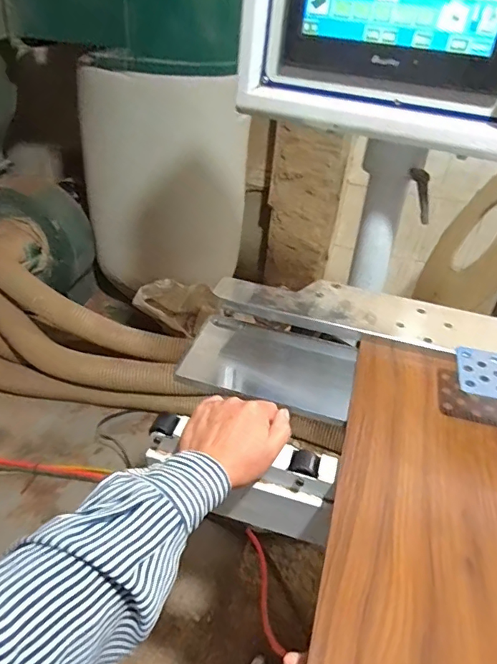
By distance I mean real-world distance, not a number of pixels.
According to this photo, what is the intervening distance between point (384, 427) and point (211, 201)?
5.018ft

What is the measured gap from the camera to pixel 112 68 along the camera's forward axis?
148.3 centimetres

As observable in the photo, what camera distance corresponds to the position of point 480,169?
6.466 feet

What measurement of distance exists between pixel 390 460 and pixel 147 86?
146.1 cm

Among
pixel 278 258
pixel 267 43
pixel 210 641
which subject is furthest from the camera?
pixel 278 258

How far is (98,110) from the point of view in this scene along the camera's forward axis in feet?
5.24

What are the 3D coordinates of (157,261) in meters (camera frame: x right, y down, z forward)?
(-0.366, -0.285, 1.933)

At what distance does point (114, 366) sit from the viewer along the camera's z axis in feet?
5.77

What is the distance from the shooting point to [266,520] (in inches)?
19.67

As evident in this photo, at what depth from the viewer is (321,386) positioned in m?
0.98

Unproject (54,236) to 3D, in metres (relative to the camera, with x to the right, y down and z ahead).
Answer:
(-0.731, -0.358, 1.807)

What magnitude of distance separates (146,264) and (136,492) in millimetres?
1618

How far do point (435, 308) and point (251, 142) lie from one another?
1.66 metres

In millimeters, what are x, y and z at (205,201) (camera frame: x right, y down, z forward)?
(-165, -505, 1848)

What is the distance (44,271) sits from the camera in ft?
6.23

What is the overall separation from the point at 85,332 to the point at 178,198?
24.71 inches

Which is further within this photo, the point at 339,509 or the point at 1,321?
the point at 1,321

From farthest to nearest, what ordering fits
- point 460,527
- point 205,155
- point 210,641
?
1. point 205,155
2. point 210,641
3. point 460,527

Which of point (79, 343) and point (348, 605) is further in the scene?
point (79, 343)

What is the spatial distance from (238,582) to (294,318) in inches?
38.37

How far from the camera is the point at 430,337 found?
2.005 feet

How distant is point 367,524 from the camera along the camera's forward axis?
0.41 m

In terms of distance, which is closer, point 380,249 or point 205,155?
point 380,249
